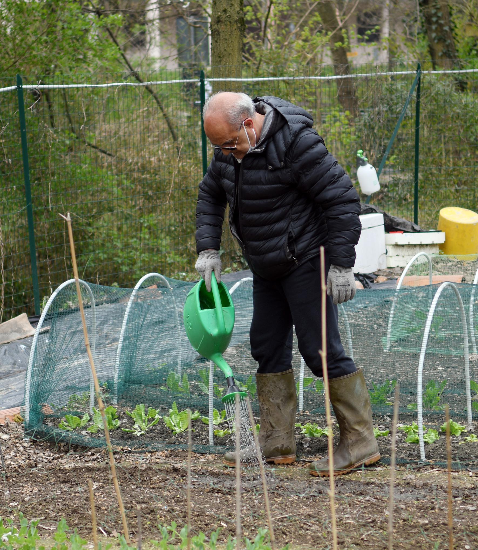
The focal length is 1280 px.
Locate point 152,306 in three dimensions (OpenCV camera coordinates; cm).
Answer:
(-57, 21, 852)

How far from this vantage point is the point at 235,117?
18.3 feet

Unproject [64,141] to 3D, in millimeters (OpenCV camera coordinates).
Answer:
(-1766, -1343, 12930)

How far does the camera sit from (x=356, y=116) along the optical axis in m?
17.5

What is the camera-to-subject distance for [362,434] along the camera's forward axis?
6.19 m

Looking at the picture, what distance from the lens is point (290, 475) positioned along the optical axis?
6160 millimetres

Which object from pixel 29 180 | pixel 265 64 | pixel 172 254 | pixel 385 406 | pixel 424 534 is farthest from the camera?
pixel 265 64

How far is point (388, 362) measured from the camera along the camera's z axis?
8227 millimetres

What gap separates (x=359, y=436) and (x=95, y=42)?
11.0 m

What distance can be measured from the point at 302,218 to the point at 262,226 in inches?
7.7

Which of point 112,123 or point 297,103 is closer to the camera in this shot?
point 112,123

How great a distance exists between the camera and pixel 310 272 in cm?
591

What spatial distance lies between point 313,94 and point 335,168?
11.2 m

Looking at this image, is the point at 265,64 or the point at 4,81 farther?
the point at 265,64

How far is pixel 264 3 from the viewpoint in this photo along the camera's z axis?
24.5m

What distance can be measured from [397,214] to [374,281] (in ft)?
13.6

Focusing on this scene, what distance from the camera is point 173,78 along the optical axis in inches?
876

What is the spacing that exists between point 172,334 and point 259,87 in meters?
7.80

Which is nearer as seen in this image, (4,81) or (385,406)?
(385,406)

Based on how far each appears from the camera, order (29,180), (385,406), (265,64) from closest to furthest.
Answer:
(385,406) < (29,180) < (265,64)

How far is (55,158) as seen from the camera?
12.7 metres

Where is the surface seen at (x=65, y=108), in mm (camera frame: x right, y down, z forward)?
(-1765, -1691, 13023)

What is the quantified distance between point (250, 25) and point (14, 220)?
11275 millimetres
